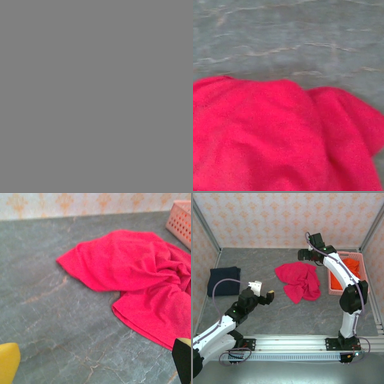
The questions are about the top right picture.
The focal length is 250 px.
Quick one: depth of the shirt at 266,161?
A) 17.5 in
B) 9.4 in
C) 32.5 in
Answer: B
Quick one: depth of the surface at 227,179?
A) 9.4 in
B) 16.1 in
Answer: A
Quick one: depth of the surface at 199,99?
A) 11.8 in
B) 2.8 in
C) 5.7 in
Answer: A
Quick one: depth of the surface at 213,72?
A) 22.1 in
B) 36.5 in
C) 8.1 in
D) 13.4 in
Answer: D
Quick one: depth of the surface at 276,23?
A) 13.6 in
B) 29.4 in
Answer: A
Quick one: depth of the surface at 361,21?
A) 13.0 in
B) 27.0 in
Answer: A
